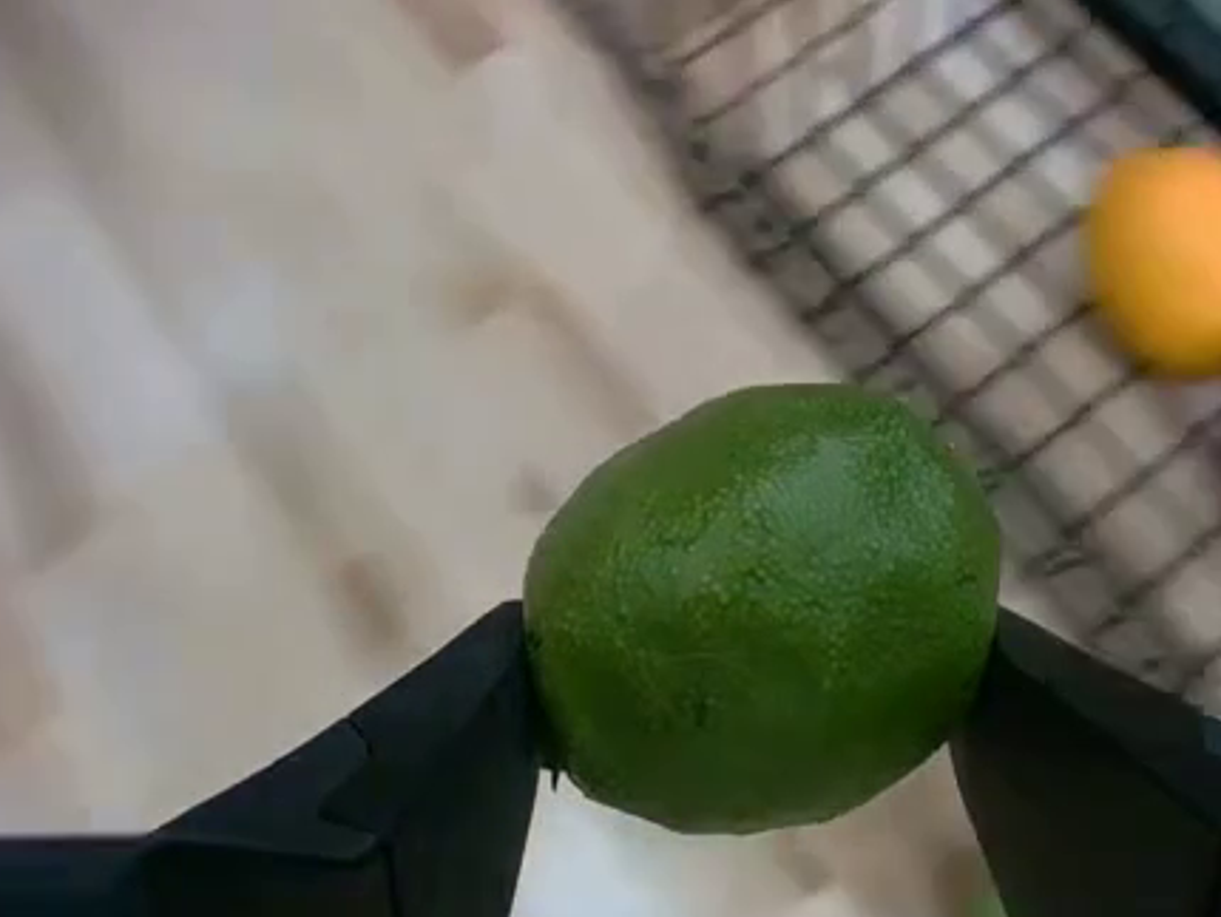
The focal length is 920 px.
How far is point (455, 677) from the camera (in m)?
0.083
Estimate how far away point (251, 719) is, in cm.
30.2
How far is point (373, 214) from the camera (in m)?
0.351
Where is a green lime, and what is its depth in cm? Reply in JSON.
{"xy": [765, 606], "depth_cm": 8.2}
